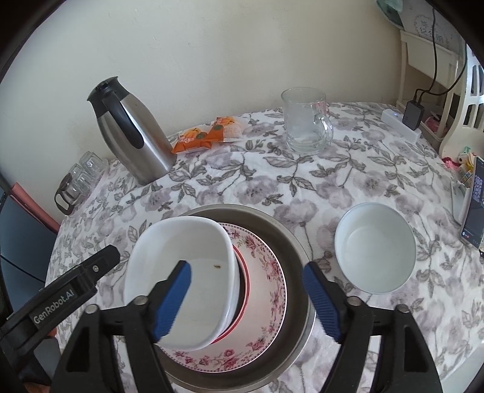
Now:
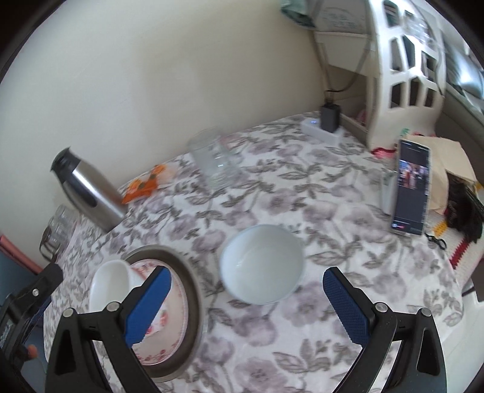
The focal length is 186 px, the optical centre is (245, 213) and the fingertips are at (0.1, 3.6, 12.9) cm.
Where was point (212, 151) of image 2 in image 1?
[312, 110]
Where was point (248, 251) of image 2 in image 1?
[356, 230]
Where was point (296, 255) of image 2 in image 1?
[407, 245]
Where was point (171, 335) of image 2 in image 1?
[249, 331]
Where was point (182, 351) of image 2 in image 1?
[269, 352]
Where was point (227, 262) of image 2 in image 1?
[339, 238]
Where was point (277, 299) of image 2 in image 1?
[392, 288]
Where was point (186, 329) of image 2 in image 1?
[281, 323]
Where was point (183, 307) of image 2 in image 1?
[274, 294]
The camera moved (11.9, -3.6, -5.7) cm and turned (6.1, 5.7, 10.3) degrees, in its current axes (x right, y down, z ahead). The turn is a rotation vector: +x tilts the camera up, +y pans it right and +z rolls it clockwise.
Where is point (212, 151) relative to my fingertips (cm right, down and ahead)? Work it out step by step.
Same point in image 1: (312, 110)
Lens distortion: too large to triangulate
Depth ≈ 33.6 cm
Right of the camera ≈ -6.2 cm
Down from the camera ≈ -11.7 cm
From the fingertips = (right, down, depth) − fingertips = (-6.2, -11.7, 33.6) − (0.1, 3.6, 12.9) = (-6.3, -15.3, 20.7) cm
Between the fingers? no
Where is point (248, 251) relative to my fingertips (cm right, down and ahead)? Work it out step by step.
Same point in image 1: (356, 230)
Lens distortion: too large to triangulate
Depth ≈ 27.8 cm
Right of the camera = (x − centre x) × depth / focal length = (248 − 245) × 27.8 / 186 = 0.4 cm
Down from the camera = (y − centre y) × depth / focal length = (251 − 213) × 27.8 / 186 = 5.7 cm
From the fingertips = (right, down, depth) − fingertips = (0.4, 5.7, 27.8) − (0.1, 3.6, 12.9) = (0.3, 2.1, 14.9) cm
Between the fingers? no
